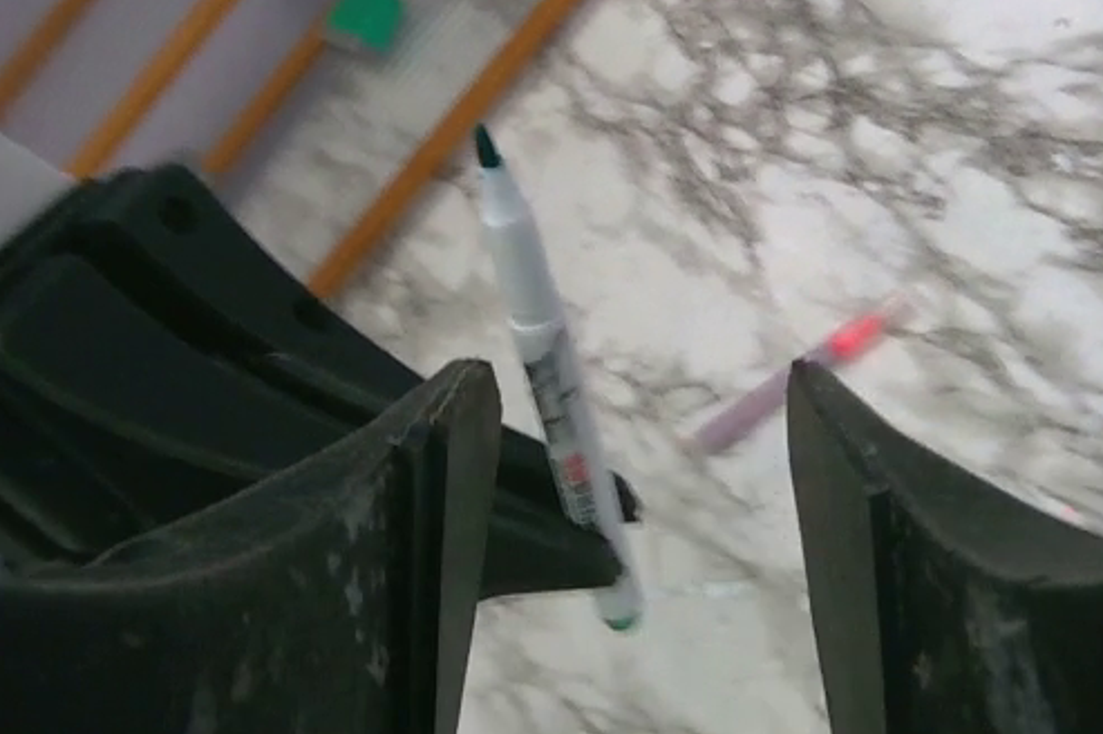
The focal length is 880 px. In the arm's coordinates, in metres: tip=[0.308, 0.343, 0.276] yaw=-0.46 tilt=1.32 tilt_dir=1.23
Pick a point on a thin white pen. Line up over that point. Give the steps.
Thin white pen: pixel (511, 229)
Going straight down, the gripper lands at: (927, 543)
Offset right in the image ≈ -0.007 m
Offset up in the image ≈ 0.017 m
Image right, in the arm's axes = (cos(yaw), sin(yaw)) = (cos(-0.46), sin(-0.46)) = (0.896, -0.444)
Image up, in the arm's axes = (-sin(yaw), cos(yaw)) = (0.444, 0.896)
Move = offset right × image right + offset up × image up = -0.007 × (0.896, -0.444) + 0.017 × (0.444, 0.896) = (0.001, 0.018) m
Goal = tip + move = (0.308, 0.343) + (0.001, 0.018) = (0.309, 0.361) m
Length of the move = √(0.001² + 0.018²) = 0.018 m
Lined up before the move (within 0.02 m)? 0.018 < 0.02, so yes
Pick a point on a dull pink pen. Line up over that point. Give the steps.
Dull pink pen: pixel (728, 428)
Going straight down, the gripper lands at: (927, 543)
Offset right in the image ≈ -0.085 m
Offset up in the image ≈ 0.057 m
Image right, in the arm's axes = (cos(yaw), sin(yaw)) = (cos(-0.46), sin(-0.46)) = (0.896, -0.444)
Image up, in the arm's axes = (-sin(yaw), cos(yaw)) = (0.444, 0.896)
Move = offset right × image right + offset up × image up = -0.085 × (0.896, -0.444) + 0.057 × (0.444, 0.896) = (-0.051, 0.089) m
Goal = tip + move = (0.308, 0.343) + (-0.051, 0.089) = (0.257, 0.432) m
Length of the move = √((-0.051)² + 0.089²) = 0.103 m
Lined up before the move (within 0.02 m)? 0.103 ≥ 0.02, so no
